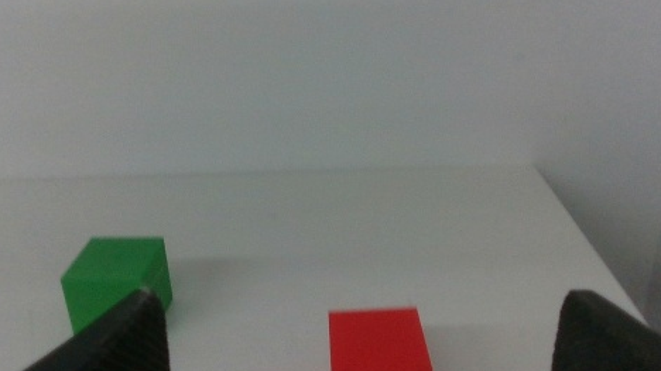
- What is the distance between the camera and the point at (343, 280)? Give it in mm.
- 475 mm
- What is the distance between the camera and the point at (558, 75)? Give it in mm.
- 618 mm
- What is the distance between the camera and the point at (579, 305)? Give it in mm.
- 109 mm
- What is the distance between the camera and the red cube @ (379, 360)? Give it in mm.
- 319 mm
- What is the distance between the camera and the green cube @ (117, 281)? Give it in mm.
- 390 mm
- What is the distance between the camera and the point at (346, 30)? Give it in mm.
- 592 mm
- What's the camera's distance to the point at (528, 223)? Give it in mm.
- 553 mm
